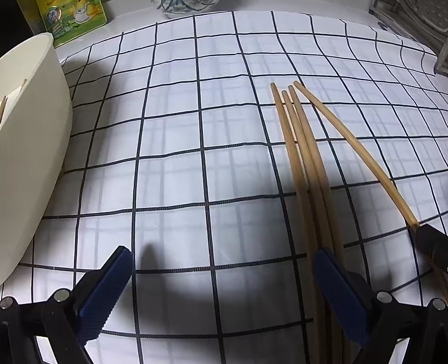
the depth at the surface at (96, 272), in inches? 3.1 inches
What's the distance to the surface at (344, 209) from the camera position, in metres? 0.131 metres
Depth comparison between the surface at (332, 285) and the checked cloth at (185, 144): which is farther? the checked cloth at (185, 144)
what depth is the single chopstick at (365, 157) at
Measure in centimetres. 14.7 centimetres
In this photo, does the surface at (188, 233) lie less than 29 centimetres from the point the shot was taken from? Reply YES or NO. YES
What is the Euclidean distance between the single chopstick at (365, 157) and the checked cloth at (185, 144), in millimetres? 136 millimetres
